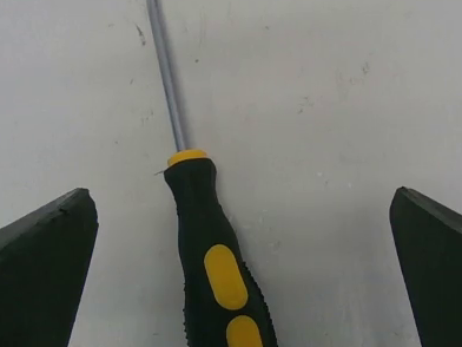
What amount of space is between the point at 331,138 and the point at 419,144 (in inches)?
1.40

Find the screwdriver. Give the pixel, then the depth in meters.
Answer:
(221, 288), 0.178 meters

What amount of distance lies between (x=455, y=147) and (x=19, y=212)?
18.7 centimetres

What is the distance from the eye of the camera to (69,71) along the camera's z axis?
241 millimetres

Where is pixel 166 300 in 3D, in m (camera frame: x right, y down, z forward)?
(-0.025, 0.050, 0.206)

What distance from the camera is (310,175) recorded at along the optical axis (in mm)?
210

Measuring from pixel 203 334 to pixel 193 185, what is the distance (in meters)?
0.055

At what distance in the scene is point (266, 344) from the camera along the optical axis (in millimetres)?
174

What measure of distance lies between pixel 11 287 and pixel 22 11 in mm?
197

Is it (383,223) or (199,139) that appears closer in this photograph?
(383,223)

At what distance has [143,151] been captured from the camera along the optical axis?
224mm

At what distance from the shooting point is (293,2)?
9.13 inches

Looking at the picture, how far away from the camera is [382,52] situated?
21.9cm

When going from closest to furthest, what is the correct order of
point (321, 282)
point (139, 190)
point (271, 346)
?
point (271, 346), point (321, 282), point (139, 190)

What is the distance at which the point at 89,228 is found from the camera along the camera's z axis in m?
0.146

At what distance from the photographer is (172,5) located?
0.793 ft

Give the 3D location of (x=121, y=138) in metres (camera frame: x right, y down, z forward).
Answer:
(-0.048, -0.016, 0.227)

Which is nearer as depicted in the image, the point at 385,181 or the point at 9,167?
the point at 385,181
